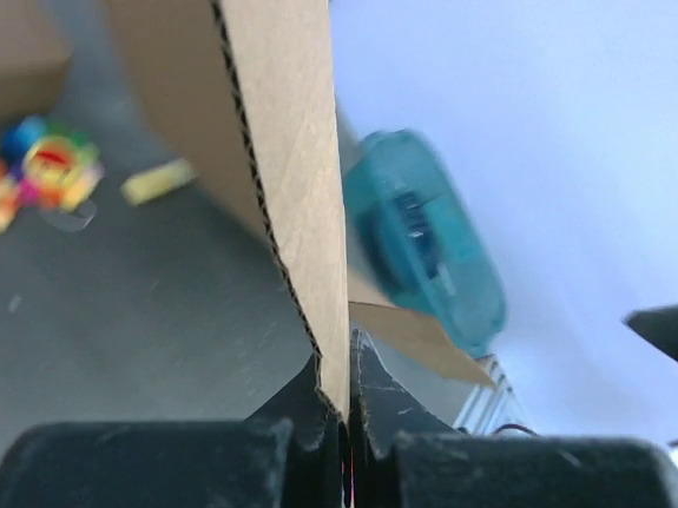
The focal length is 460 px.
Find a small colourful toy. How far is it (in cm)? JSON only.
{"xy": [57, 170], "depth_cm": 38.0}
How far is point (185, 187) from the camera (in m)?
0.494
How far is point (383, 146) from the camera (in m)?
0.725
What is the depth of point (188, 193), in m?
0.494
